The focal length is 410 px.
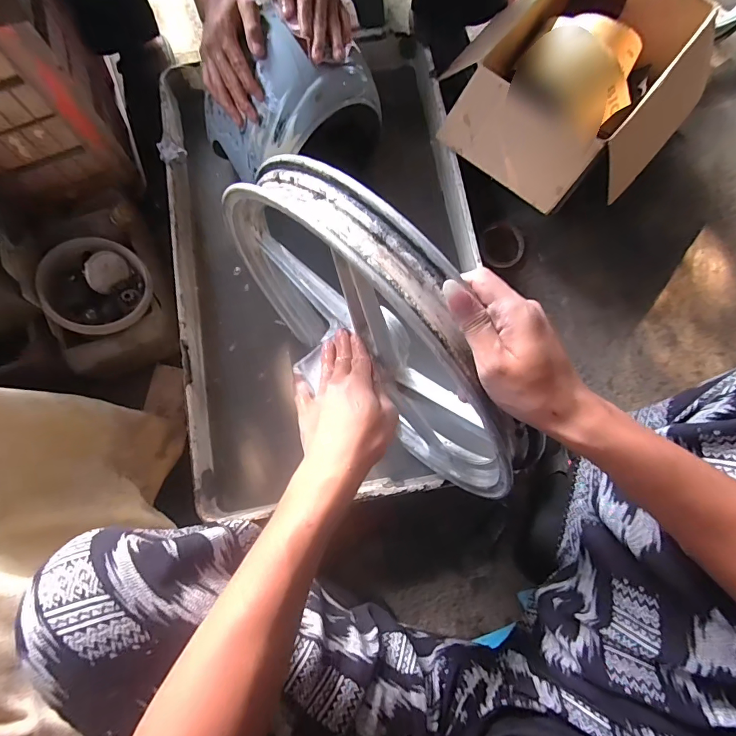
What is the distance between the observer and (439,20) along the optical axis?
789mm

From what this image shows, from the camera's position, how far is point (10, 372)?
0.629 meters

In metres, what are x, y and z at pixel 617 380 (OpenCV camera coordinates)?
(0.447, 0.023, 0.739)

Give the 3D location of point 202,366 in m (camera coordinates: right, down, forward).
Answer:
(-0.267, -0.003, 0.664)

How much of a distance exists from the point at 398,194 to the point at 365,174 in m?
0.076

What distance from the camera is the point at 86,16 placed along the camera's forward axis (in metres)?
0.720

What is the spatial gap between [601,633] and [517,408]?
0.255m

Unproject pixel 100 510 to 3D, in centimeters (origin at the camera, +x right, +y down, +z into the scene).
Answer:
(-33.7, 18.0, 52.0)

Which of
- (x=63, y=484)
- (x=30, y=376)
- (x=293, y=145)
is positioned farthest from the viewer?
(x=30, y=376)

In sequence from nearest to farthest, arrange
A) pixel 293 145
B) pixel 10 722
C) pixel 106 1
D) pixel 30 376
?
pixel 10 722 → pixel 293 145 → pixel 30 376 → pixel 106 1

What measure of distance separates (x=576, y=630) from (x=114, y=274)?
0.774m

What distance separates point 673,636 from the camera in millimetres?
334

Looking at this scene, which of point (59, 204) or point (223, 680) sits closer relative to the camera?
point (223, 680)

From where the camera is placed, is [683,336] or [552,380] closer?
[552,380]

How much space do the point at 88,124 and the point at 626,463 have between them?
0.864 metres

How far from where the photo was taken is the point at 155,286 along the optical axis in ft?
2.217

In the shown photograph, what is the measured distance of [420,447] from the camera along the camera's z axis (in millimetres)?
631

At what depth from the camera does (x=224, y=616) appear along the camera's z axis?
0.279 m

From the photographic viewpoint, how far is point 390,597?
2.206 feet

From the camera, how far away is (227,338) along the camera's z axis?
69.0 cm

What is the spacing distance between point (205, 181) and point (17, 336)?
43.0 cm

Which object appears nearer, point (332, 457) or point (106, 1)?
point (332, 457)

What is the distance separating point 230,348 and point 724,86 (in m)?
1.131
